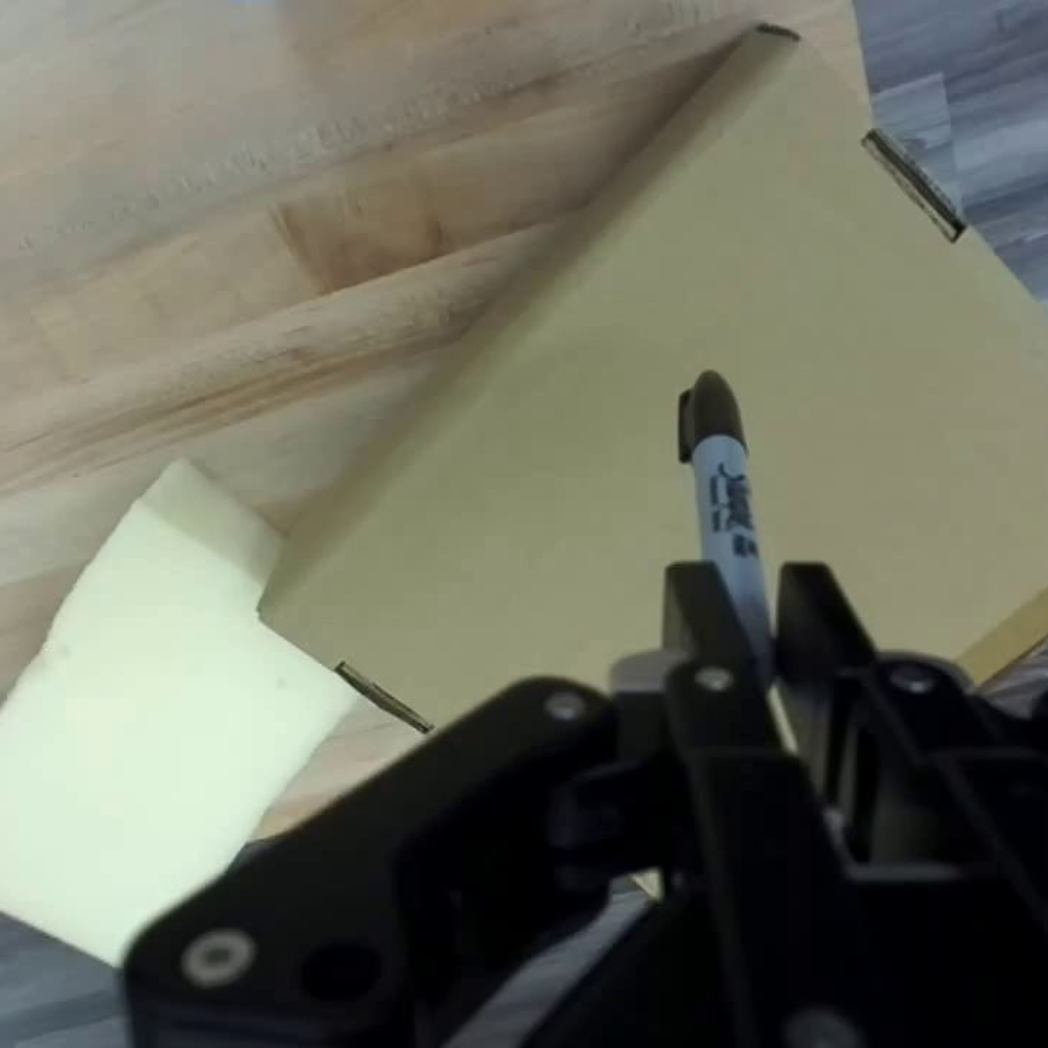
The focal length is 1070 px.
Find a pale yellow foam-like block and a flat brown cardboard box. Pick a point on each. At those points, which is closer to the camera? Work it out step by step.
Pale yellow foam-like block: pixel (117, 727), depth ~ 49.9 cm
Flat brown cardboard box: pixel (556, 481), depth ~ 41.1 cm
Compare the depths: 41.1 < 49.9
Closer to the camera: flat brown cardboard box
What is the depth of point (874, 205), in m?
0.366
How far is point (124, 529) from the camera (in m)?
0.460
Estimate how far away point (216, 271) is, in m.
0.460
